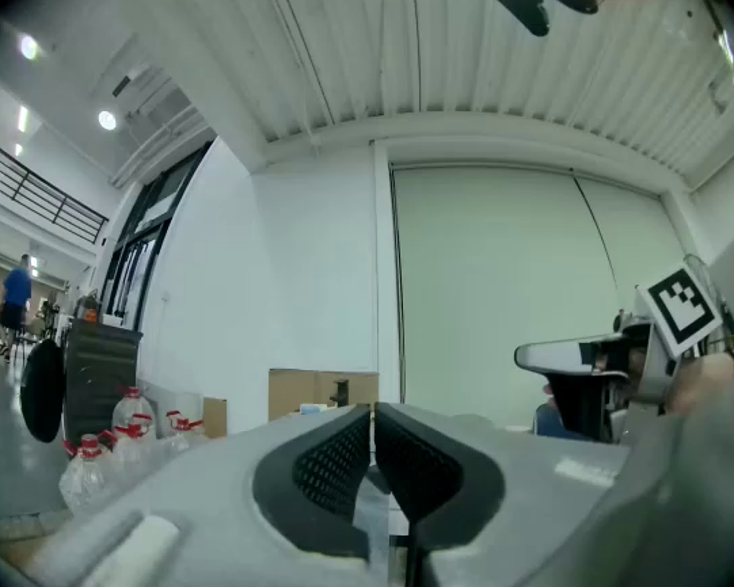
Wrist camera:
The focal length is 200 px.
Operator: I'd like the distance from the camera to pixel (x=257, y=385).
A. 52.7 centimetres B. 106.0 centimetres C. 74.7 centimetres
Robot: B
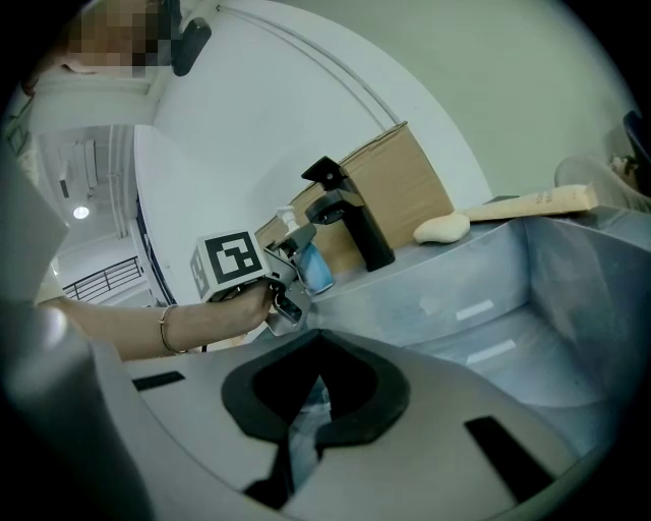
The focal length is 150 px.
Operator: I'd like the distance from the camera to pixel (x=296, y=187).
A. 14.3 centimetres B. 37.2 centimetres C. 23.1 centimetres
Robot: B
